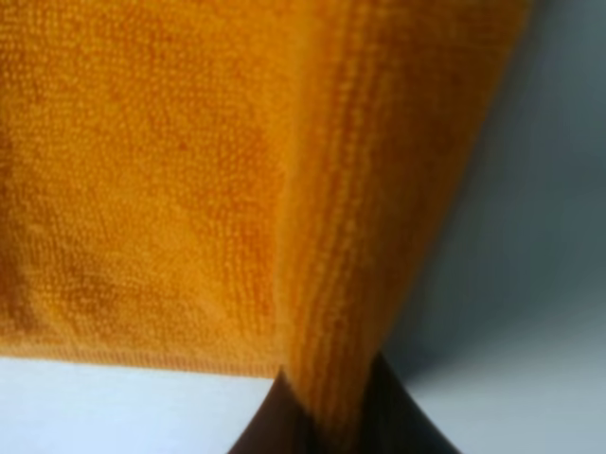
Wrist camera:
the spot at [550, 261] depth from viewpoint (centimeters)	10.0
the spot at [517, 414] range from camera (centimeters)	12.1
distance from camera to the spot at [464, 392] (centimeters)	12.0
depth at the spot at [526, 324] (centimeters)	10.8
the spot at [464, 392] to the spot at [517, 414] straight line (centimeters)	1.2
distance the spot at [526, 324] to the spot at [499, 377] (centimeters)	1.5
